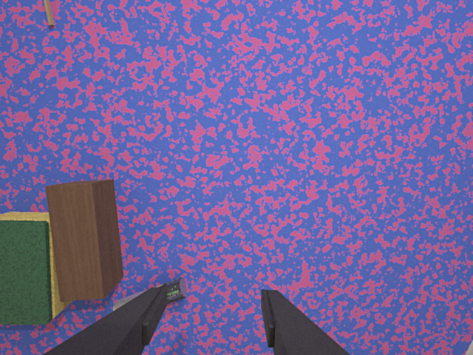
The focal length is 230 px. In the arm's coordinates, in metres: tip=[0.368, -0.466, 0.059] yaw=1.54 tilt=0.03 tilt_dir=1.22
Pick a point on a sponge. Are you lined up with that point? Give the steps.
Sponge: at (27, 270)
Going straight down, the gripper lands at: (222, 219)
Gap right in the picture ≈ -0.156 m
Gap up in the picture ≈ -0.035 m
Picture right, in the arm's axes = (cos(yaw), sin(yaw)) = (cos(1.54), sin(1.54)) = (0.031, 1.000)
Picture up, in the arm's axes = (-sin(yaw), cos(yaw)) = (-1.000, 0.031)
Move = gap right × picture right + gap up × picture up = -0.156 × (0.031, 1.000) + (-0.035) × (-1.000, 0.031) = (0.030, -0.157) m
New position = tip + move = (0.368, -0.466) + (0.030, -0.157) = (0.398, -0.623) m
Distance to move = √(0.030² + (-0.157)²) = 0.160 m
Lined up (within 0.02 m)? 0.160 ≥ 0.02, so no
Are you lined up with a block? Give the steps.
Block: at (85, 238)
Going straight down, the gripper lands at: (222, 219)
Gap right in the picture ≈ -0.108 m
Gap up in the picture ≈ -0.007 m
Picture right, in the arm's axes = (cos(yaw), sin(yaw)) = (cos(1.54), sin(1.54)) = (0.031, 1.000)
Picture up, in the arm's axes = (-sin(yaw), cos(yaw)) = (-1.000, 0.031)
Move = gap right × picture right + gap up × picture up = -0.108 × (0.031, 1.000) + (-0.007) × (-1.000, 0.031) = (0.004, -0.108) m
New position = tip + move = (0.368, -0.466) + (0.004, -0.108) = (0.372, -0.574) m
Distance to move = √(0.004² + (-0.108)²) = 0.108 m
Lined up (within 0.02 m)? 0.108 ≥ 0.02, so no
